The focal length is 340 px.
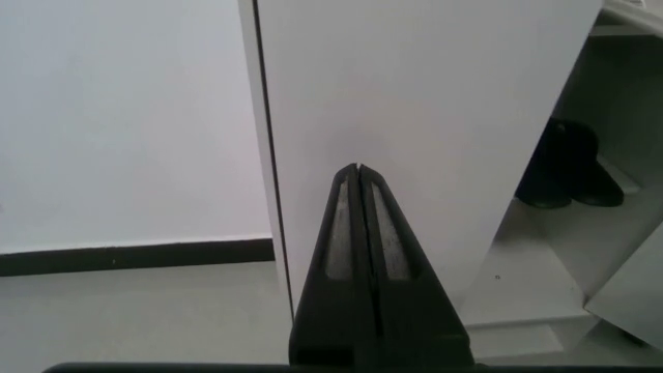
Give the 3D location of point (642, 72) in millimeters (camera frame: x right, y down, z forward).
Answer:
(387, -147, 420)

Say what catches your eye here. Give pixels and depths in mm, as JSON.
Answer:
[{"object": "black slippers", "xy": [570, 165], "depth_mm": 427}]

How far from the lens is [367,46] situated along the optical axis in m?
0.212

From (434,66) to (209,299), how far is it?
1.971 ft

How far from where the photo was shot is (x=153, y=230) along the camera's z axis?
25.80 inches

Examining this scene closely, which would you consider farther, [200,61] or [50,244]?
[50,244]

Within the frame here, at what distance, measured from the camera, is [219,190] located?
23.87 inches

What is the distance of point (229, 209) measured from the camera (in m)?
0.636

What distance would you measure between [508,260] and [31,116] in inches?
30.46

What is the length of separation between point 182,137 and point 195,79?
0.101 metres

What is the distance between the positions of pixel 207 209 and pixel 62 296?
13.39 inches

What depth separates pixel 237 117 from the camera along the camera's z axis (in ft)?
1.709

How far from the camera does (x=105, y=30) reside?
1.428 feet

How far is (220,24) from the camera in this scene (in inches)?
17.24

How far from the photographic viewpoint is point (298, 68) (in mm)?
214

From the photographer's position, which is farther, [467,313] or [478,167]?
[467,313]

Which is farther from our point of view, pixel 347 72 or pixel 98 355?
pixel 98 355

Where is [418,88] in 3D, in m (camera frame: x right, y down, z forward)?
(0.061, -0.071, 0.235)
